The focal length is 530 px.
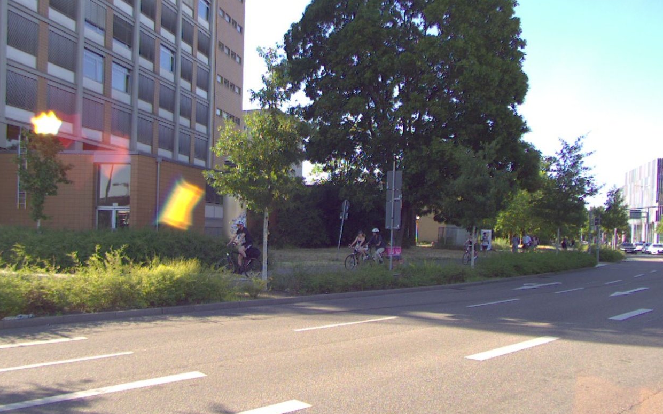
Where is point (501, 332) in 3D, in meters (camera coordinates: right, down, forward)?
(2.80, 2.02, 9.20)

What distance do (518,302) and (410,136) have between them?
18.8 m

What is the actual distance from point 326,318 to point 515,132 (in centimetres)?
2592

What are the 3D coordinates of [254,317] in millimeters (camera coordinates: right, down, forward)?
(-1499, 2050, 10051)

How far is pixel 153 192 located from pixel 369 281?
1452cm

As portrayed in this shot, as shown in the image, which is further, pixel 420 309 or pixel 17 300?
pixel 420 309

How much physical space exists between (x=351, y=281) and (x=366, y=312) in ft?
13.1

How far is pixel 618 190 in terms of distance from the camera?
47634mm

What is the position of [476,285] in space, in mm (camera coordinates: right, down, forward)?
(4913, 2632, 19017)

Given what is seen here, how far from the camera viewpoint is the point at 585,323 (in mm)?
10496

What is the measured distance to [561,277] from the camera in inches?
946

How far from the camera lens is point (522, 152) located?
34.5 metres

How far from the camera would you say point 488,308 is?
12.5 m

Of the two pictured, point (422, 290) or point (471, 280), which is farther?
point (471, 280)

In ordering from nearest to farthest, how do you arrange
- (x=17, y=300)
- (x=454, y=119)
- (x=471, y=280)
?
(x=17, y=300), (x=471, y=280), (x=454, y=119)

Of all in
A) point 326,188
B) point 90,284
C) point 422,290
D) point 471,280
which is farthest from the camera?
point 326,188

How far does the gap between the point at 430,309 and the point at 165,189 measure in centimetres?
1876

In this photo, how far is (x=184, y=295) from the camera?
11295 mm

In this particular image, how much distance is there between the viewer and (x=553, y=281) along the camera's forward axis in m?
21.3

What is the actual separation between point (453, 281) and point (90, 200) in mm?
17470

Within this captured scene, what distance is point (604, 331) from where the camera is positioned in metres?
9.68

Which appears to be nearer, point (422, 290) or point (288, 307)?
point (288, 307)

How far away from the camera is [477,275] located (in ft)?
68.4
